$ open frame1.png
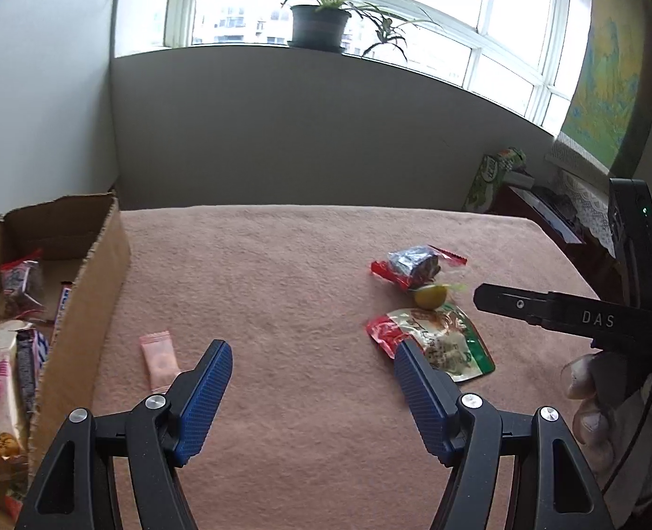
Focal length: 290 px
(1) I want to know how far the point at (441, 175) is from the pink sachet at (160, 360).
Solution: About 91.2 centimeters
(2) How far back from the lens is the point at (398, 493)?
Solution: About 11.9 centimeters
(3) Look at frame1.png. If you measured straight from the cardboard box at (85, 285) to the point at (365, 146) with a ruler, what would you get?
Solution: About 73.1 centimeters
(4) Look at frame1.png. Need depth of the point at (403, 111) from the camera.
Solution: About 67.7 centimeters
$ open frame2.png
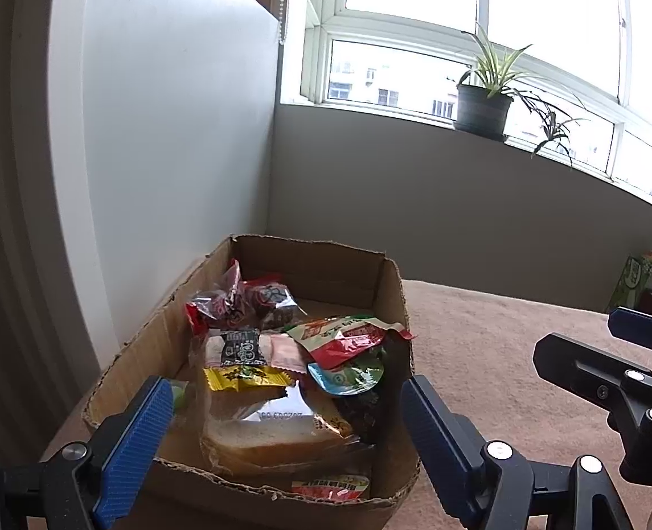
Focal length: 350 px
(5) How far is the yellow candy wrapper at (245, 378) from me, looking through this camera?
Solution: About 17.7 centimeters
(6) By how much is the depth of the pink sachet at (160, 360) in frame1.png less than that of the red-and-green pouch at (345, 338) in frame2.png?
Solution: 6.6 centimeters
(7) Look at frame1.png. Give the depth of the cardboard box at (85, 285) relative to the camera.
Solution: About 12.4 centimeters
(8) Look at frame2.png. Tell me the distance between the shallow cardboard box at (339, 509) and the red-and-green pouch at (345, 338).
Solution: About 11.5 centimeters
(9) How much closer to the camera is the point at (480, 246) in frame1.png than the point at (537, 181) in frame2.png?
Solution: 41.8 centimeters
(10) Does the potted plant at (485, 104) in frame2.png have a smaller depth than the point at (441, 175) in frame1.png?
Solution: Yes
